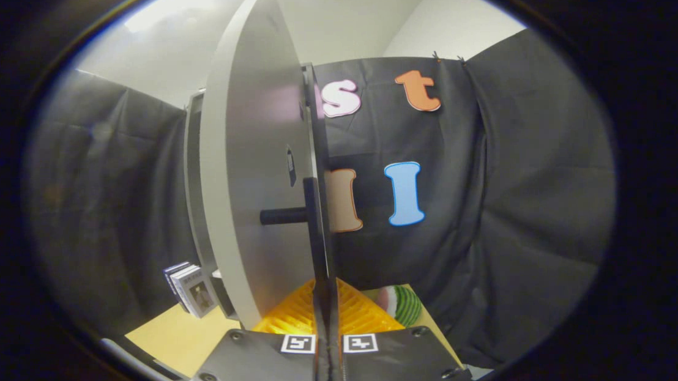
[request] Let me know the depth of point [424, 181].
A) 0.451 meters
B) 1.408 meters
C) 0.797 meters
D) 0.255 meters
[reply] C) 0.797 meters
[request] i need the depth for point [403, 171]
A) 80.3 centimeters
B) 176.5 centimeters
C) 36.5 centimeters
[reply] A) 80.3 centimeters
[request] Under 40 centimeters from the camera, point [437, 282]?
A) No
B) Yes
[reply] A) No
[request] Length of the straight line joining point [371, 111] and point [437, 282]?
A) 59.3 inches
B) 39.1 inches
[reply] B) 39.1 inches
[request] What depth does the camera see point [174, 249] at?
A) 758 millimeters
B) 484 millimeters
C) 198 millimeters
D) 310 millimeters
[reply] A) 758 millimeters
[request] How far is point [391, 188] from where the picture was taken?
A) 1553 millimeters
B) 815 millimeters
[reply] B) 815 millimeters
